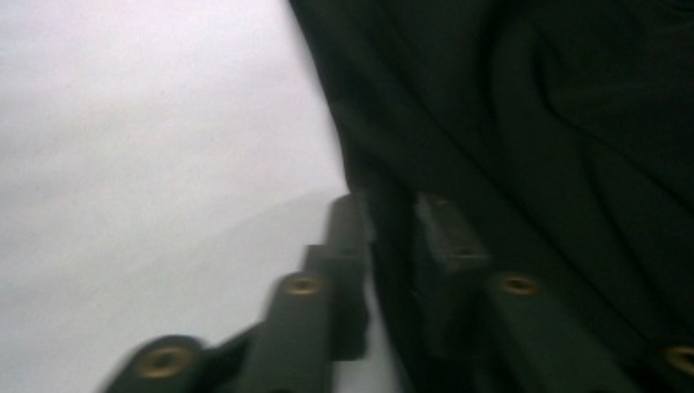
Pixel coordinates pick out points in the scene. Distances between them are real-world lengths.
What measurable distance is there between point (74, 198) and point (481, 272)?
11.0 cm

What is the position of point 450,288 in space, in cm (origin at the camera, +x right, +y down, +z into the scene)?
(2.0, 1.8, 7.3)

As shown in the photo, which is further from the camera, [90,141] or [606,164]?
[606,164]

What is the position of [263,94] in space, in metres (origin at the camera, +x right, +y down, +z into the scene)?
(-0.029, -0.036, 0.134)

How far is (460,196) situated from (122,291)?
0.102 metres

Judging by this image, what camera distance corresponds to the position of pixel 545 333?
0.187 ft

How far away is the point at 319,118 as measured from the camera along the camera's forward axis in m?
0.132

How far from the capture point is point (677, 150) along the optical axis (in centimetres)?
16.0

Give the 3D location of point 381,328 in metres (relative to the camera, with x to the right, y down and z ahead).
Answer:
(0.008, 0.032, 0.091)

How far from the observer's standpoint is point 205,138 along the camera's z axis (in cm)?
12.3

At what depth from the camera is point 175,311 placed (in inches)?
3.95

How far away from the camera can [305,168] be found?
124mm

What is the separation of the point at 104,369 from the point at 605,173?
17.8cm

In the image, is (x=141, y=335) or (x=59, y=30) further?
(x=59, y=30)

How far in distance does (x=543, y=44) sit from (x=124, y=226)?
7.21 inches

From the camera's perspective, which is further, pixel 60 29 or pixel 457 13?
pixel 457 13

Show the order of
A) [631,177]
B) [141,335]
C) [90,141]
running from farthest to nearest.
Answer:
[631,177], [90,141], [141,335]

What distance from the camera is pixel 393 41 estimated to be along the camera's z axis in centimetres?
15.2

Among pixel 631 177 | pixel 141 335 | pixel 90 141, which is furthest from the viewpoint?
pixel 631 177

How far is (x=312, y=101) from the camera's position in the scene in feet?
0.443

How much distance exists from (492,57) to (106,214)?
156mm

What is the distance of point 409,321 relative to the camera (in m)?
0.091

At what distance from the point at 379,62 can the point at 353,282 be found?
0.315ft
